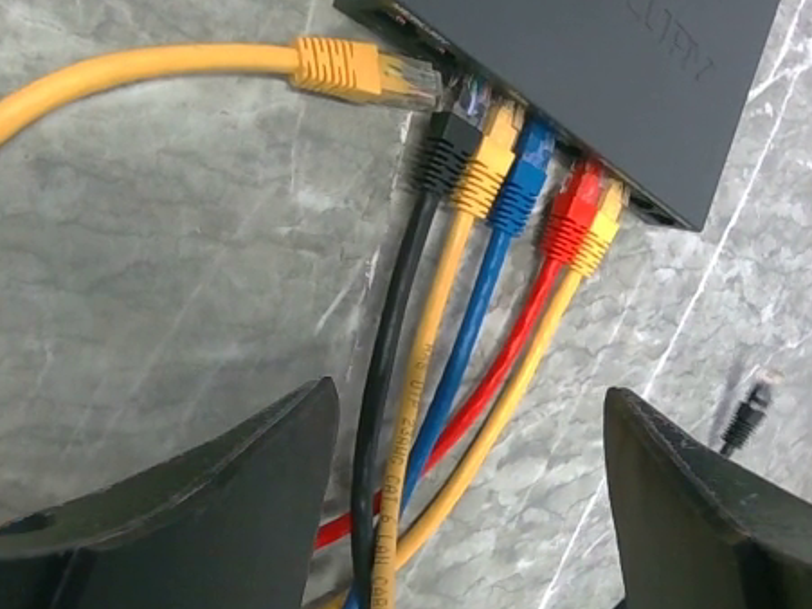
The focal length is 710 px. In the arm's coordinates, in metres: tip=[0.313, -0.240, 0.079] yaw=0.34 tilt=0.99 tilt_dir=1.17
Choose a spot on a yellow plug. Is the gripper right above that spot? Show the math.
Yellow plug: at (346, 69)
Spot straight below the gripper: (309, 344)
Gap right in the image ≈ 0.006 m
Gap up in the image ≈ 0.071 m
Image right, in the arm's axes = (cos(yaw), sin(yaw)) = (cos(0.34), sin(0.34)) = (0.943, 0.333)
Image up, in the arm's axes = (-sin(yaw), cos(yaw)) = (-0.333, 0.943)
Move = gap right × image right + gap up × image up = 0.006 × (0.943, 0.333) + 0.071 × (-0.333, 0.943) = (-0.018, 0.069) m
New position = tip + move = (0.313, -0.240) + (-0.018, 0.069) = (0.295, -0.171) m
Distance to move = √((-0.018)² + 0.069²) = 0.071 m
Lined up (within 0.02 m)? 0.071 ≥ 0.02, so no
